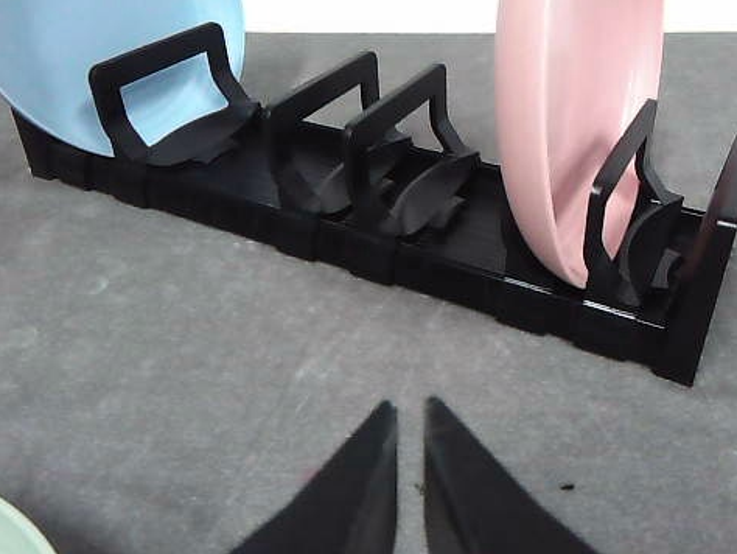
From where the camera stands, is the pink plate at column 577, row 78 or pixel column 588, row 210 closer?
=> pixel column 588, row 210
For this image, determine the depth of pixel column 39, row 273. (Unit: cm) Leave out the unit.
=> 36.8
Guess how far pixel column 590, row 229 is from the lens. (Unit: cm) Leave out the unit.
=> 28.9
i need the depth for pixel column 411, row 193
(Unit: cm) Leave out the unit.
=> 36.8
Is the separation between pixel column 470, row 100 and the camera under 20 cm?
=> no
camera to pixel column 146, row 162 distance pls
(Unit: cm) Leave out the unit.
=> 41.5
